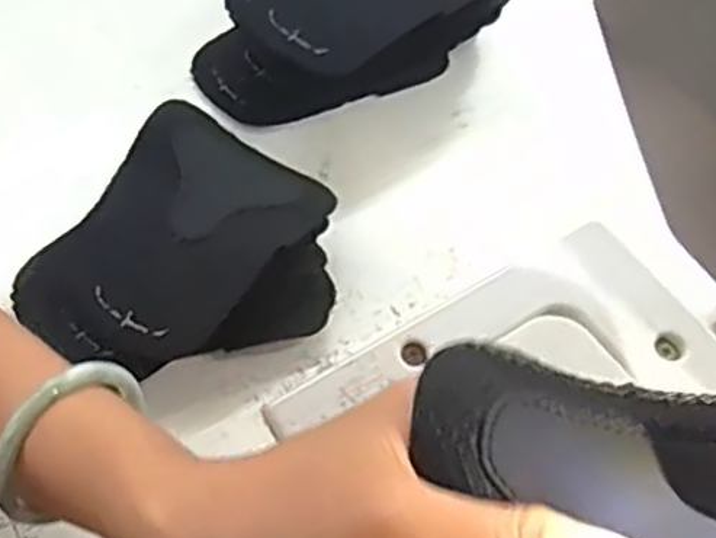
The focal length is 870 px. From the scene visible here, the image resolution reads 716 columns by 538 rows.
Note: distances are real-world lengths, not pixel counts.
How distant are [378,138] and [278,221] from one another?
12.2 cm

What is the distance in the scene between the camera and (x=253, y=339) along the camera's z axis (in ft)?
1.39

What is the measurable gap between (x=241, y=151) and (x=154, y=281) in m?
0.09

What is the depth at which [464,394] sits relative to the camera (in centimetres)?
23.3

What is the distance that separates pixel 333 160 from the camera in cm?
50.4

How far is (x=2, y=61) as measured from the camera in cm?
50.3

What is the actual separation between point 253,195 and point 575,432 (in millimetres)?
235

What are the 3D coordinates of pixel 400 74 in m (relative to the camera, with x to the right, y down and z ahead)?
(0.022, -0.114, 0.523)

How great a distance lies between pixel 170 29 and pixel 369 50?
5.93 inches

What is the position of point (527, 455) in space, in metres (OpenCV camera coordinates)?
(0.040, 0.046, 0.227)

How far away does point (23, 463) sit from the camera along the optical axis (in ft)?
0.87

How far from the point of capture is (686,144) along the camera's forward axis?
5.87 inches

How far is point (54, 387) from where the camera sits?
0.27m

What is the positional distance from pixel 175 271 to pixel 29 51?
20.8cm

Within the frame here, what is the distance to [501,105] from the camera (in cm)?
53.8

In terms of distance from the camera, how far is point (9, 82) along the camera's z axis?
50.9 centimetres

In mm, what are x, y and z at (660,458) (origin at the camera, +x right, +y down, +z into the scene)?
(70, 46, 229)
